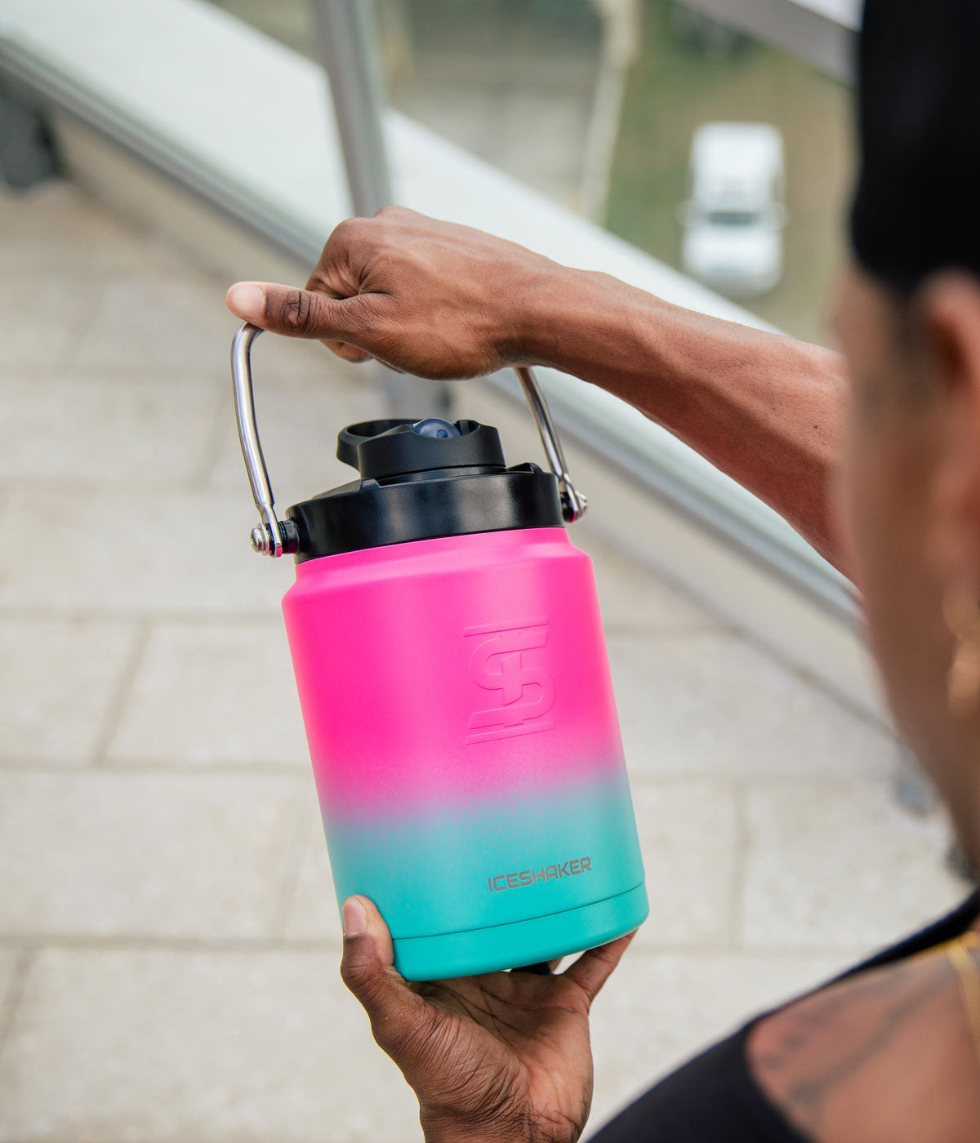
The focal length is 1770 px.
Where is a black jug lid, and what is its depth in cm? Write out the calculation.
Position in the image: (423, 488)
Edges: (286, 511), (551, 474)
Size in pixels = √((551 - 286)² + (511 - 474)²) = 268 px
Real size ≈ 11.0 cm
Distance = focal length × real size / size in pixels = 1770 × 11.0 / 268 = 72.6 cm
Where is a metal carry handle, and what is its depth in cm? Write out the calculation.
Position in the image: (259, 473)
Edges: (242, 446), (564, 456)
Size in pixels = √((564 - 242)² + (456 - 446)²) = 322 px
Real size ≈ 13.9 cm
Distance = focal length × real size / size in pixels = 1770 × 13.9 / 322 = 76.4 cm
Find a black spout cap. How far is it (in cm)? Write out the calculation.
Position in the image: (417, 448)
Edges: (337, 448), (502, 448)
Size in pixels = 502 - 337 = 165 px
Real size ≈ 6.9 cm
Distance = focal length × real size / size in pixels = 1770 × 6.9 / 165 = 74.0 cm
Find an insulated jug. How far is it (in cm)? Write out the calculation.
Position in the image: (456, 691)
Edges: (255, 329), (525, 965)
Size in pixels = √((525 - 255)² + (965 - 329)²) = 691 px
Real size ≈ 27.7 cm
Distance = focal length × real size / size in pixels = 1770 × 27.7 / 691 = 71.0 cm
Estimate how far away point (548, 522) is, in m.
0.740
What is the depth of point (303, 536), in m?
0.734
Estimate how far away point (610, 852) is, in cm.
73.1
